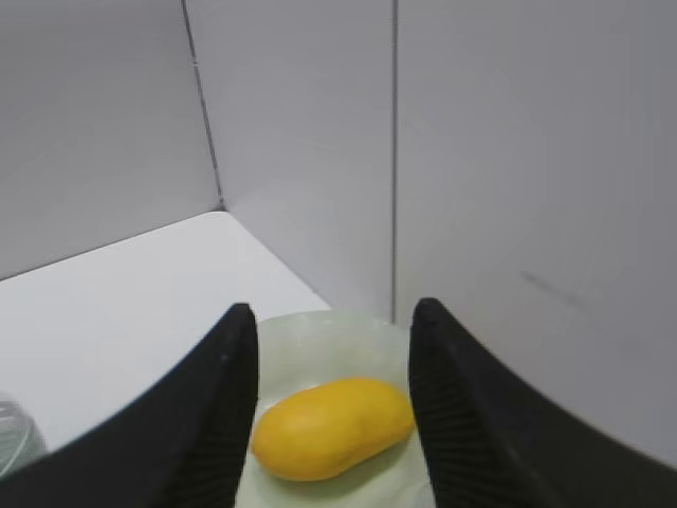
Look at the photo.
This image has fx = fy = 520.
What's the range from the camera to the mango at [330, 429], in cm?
36.7 cm
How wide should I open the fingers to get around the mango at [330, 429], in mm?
62 mm
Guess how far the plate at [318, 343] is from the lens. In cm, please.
46.6 cm
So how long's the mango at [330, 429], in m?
0.114 m
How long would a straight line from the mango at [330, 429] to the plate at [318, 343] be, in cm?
10.8 cm
